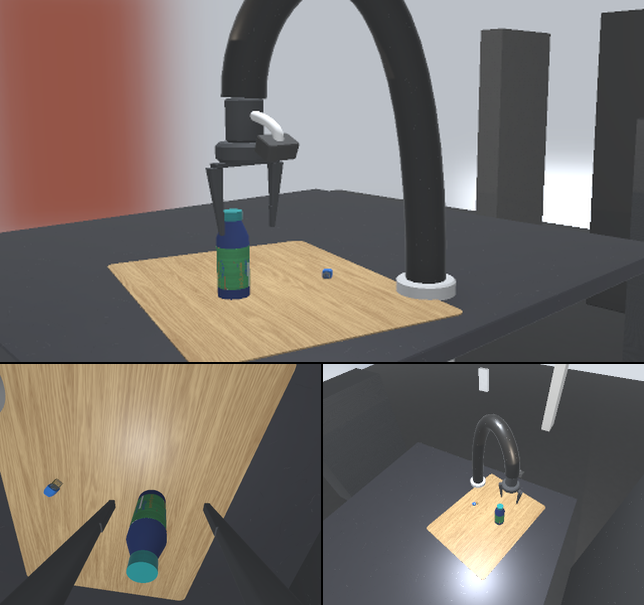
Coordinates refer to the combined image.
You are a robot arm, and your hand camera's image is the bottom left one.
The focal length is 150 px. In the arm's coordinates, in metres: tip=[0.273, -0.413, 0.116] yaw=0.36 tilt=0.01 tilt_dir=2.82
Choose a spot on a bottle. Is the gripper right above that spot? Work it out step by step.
Bottle: at (147, 536)
Where the gripper would land: (161, 467)
Gap right in the image ≈ -0.013 m
Gap up in the image ≈ -0.045 m
Image right, in the arm's axes = (cos(yaw), sin(yaw)) = (cos(0.36), sin(0.36)) = (0.936, 0.352)
Image up, in the arm's axes = (-sin(yaw), cos(yaw)) = (-0.352, 0.936)
Move = gap right × image right + gap up × image up = -0.013 × (0.936, 0.352) + (-0.045) × (-0.352, 0.936) = (0.004, -0.047) m
New position = tip + move = (0.273, -0.413) + (0.004, -0.047) = (0.277, -0.460) m
Length of the move = √(0.004² + (-0.047)²) = 0.047 m
Lined up (within 0.02 m)? 0.047 ≥ 0.02, so no
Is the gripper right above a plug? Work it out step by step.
Plug: at (53, 487)
Where the gripper would land: (161, 467)
Gap right in the image ≈ -0.172 m
Gap up in the image ≈ -0.038 m
Image right, in the arm's axes = (cos(yaw), sin(yaw)) = (cos(0.36), sin(0.36)) = (0.936, 0.352)
Image up, in the arm's axes = (-sin(yaw), cos(yaw)) = (-0.352, 0.936)
Move = gap right × image right + gap up × image up = -0.172 × (0.936, 0.352) + (-0.038) × (-0.352, 0.936) = (-0.148, -0.096) m
New position = tip + move = (0.273, -0.413) + (-0.148, -0.096) = (0.125, -0.509) m
Length of the move = √((-0.148)² + (-0.096)²) = 0.176 m
Lined up (within 0.02 m)? 0.176 ≥ 0.02, so no
